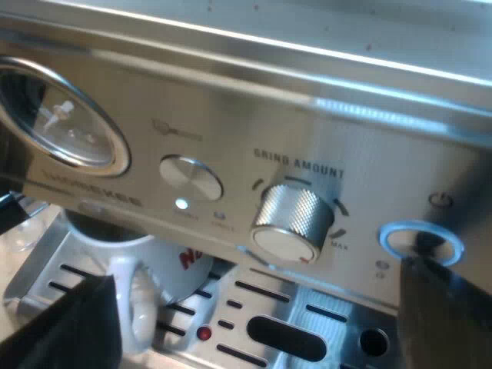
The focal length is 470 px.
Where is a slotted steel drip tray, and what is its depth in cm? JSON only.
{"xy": [265, 320], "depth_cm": 33.1}
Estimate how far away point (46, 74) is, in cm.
11.6
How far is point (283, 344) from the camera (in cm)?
32.1
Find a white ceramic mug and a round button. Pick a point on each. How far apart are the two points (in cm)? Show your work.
White ceramic mug: at (156, 272), depth ≈ 29.4 cm
Round button: at (185, 173), depth ≈ 12.8 cm
Offset in the image plane ≈ 6.9 cm
Depth offset = 29.4 - 12.8 = 16.6 cm
Straight-line distance = sqrt(offset in the image plane^2 + depth offset^2) = sqrt(6.9^2 + 16.6^2) = 18.0 cm
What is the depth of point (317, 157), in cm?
10.4
